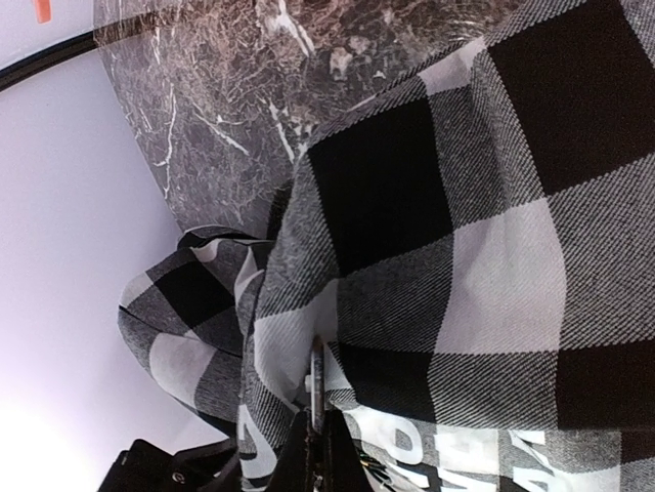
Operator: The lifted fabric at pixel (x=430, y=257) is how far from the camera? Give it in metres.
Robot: about 0.095 meters
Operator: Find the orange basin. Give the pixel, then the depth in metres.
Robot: not visible
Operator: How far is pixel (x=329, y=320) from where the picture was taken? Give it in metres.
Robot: about 0.102 meters
